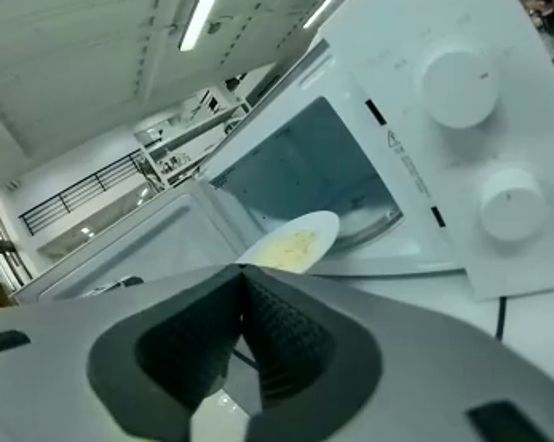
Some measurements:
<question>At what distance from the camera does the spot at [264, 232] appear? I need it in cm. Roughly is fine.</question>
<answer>Roughly 44 cm from the viewpoint.</answer>
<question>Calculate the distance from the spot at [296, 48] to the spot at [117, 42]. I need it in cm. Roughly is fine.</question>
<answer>Close to 319 cm.</answer>
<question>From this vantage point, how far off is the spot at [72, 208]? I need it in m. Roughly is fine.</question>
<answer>Approximately 3.28 m.</answer>
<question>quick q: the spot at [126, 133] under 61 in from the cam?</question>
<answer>No</answer>
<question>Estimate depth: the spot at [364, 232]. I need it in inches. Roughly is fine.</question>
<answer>Estimated at 11 in.</answer>
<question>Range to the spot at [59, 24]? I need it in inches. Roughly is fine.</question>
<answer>About 39 in.</answer>
